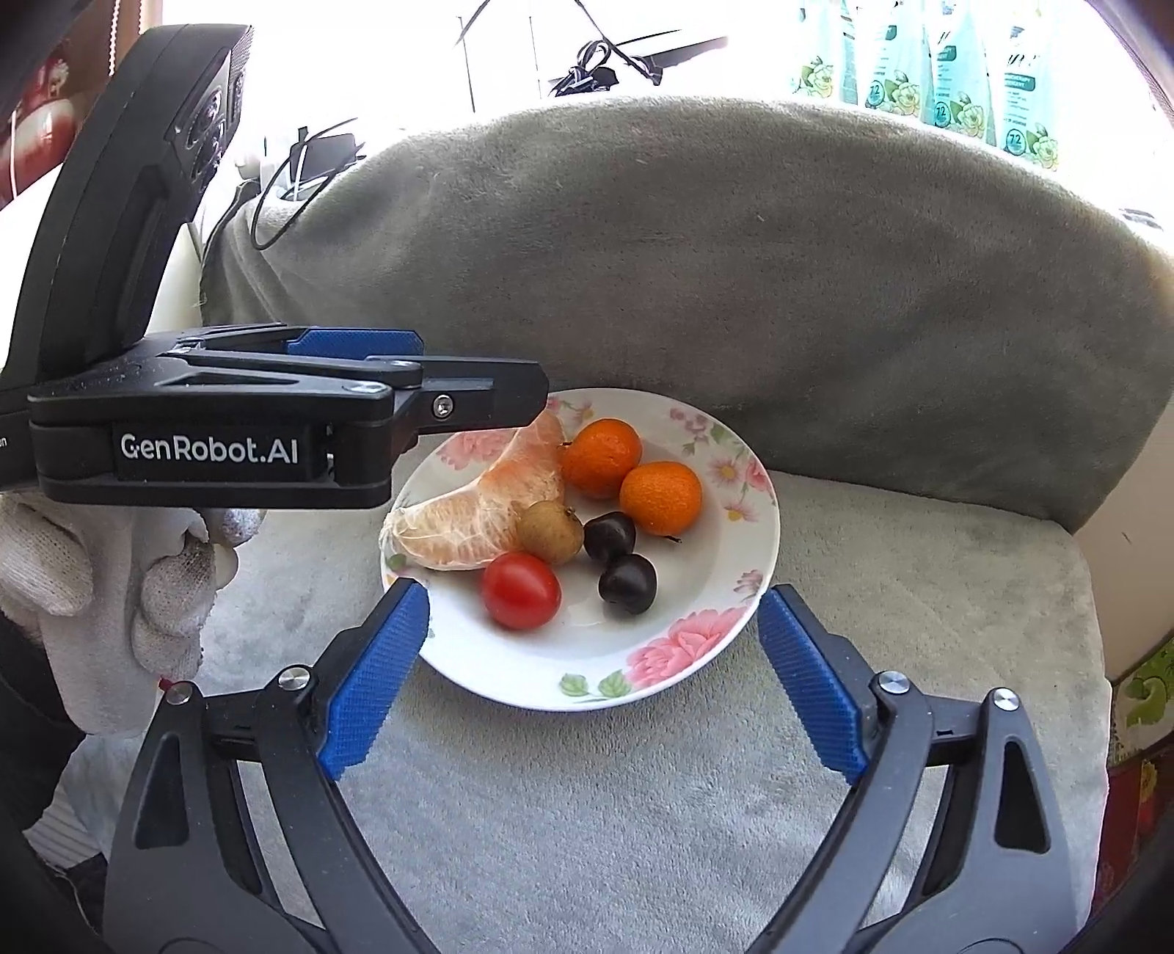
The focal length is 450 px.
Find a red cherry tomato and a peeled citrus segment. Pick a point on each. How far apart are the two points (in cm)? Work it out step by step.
Red cherry tomato: at (519, 588), depth ≈ 17.0 cm
Peeled citrus segment: at (462, 528), depth ≈ 18.6 cm
Gap in the image plane ≈ 3.4 cm
Depth gap = 18.6 − 17.0 = 1.6 cm
Distance = √(gap in the image plane² + depth gap²) = √(3.4² + 1.6²) = 3.8 cm
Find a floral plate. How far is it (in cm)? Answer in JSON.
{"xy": [596, 657], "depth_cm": 15.7}
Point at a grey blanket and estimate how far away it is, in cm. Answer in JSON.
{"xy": [894, 306], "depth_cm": 15.4}
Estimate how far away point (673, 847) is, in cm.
11.2
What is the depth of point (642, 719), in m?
0.152
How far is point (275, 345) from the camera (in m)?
0.126
